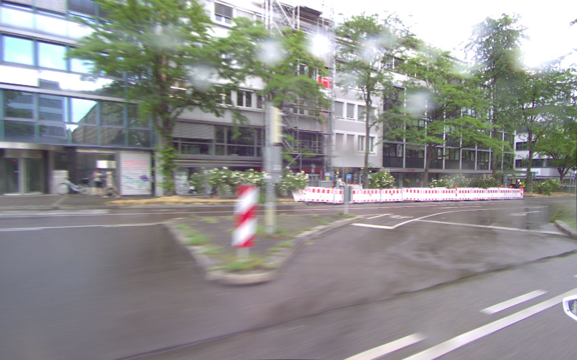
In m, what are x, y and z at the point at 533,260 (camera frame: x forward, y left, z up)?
(6.21, -5.10, -1.58)

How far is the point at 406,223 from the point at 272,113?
22.2ft

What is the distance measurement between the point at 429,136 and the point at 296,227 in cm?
2204

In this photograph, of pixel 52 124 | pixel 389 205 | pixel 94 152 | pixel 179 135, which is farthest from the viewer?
pixel 389 205

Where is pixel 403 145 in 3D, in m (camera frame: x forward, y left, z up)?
(35.33, -13.45, 4.27)

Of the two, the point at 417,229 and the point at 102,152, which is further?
the point at 102,152

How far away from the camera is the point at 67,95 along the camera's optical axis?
1837 cm

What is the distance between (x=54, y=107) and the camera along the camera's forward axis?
22158 mm

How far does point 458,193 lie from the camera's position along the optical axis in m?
27.6

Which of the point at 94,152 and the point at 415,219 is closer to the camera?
the point at 415,219

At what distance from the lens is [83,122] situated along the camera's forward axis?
18913mm

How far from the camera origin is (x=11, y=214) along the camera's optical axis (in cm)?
1093

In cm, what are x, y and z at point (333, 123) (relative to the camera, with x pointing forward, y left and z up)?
(2939, -423, 563)

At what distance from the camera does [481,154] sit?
1841 inches

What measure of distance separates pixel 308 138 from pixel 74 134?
21626 millimetres

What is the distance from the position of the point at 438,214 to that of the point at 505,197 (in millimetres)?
23035

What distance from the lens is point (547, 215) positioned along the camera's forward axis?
42.3ft

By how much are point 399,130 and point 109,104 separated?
971 inches

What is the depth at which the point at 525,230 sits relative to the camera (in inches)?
393

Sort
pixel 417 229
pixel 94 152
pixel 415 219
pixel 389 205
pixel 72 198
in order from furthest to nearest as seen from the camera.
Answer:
1. pixel 389 205
2. pixel 94 152
3. pixel 72 198
4. pixel 415 219
5. pixel 417 229

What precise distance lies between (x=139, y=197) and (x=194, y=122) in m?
6.68

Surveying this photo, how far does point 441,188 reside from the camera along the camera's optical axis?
26.5 meters

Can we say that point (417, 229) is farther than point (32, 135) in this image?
No
